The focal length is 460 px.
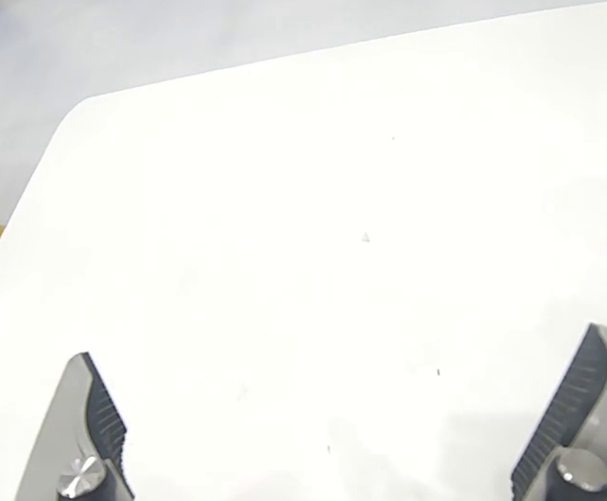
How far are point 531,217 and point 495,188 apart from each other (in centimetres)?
3.0

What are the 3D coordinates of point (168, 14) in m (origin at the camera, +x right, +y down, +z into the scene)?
(-0.630, -1.132, 2.374)

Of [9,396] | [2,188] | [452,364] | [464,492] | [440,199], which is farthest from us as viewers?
[2,188]

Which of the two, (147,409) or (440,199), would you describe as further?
(147,409)

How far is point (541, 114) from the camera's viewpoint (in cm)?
29.0

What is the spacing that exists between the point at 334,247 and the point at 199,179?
0.575ft

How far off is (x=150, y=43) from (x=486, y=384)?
249.1 cm

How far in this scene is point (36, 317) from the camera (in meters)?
0.471

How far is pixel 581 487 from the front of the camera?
6.8 cm

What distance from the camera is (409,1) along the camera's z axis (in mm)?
1494

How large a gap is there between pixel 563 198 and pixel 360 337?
13.7cm

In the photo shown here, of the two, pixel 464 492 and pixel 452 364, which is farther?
pixel 452 364

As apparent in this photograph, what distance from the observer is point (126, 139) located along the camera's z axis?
1.769 ft

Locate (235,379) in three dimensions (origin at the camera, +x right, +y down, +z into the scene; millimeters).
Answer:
(-43, 88, 306)

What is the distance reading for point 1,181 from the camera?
2552 mm

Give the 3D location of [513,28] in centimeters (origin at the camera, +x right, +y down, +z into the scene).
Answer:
(14.7, -15.1, 33.3)

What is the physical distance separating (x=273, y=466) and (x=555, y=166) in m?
0.241

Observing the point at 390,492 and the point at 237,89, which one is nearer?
the point at 390,492

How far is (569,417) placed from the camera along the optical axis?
83 millimetres

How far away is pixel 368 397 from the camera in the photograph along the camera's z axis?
25.4 cm

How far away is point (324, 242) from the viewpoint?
0.326 meters

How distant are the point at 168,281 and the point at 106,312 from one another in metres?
0.076

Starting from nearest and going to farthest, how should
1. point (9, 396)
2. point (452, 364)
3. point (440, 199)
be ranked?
point (452, 364)
point (440, 199)
point (9, 396)
